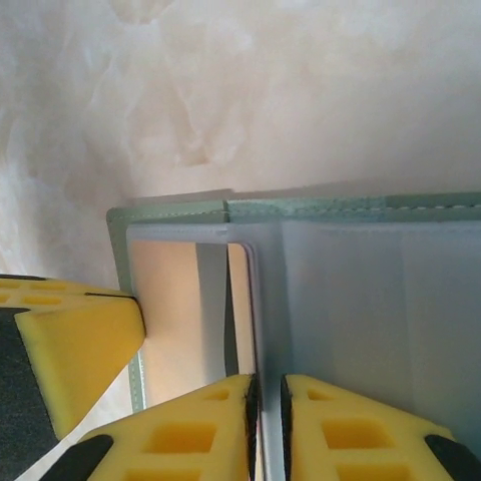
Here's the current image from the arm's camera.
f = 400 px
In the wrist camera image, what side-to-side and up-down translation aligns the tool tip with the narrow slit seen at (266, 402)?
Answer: 0.0 inches to the left, then 0.2 inches down.
